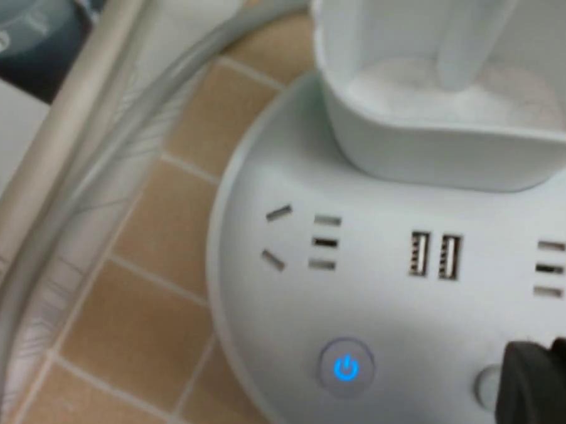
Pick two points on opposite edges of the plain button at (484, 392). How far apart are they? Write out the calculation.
Real size ≈ 1.1 cm
Edges: (483, 408), (488, 365)
Size in the image = √((488 - 483)² + (408 - 365)²) = 43 px
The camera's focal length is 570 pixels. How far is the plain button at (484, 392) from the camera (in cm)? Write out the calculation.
Depth = focal length · real size / size in the image = 570 · 1.1 / 43 = 14.6 cm
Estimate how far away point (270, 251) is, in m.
0.16
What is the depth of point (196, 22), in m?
0.18
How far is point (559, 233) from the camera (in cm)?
15.5
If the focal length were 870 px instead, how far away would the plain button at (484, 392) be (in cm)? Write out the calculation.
Depth = focal length · real size / size in the image = 870 · 1.1 / 43 = 22.3 cm
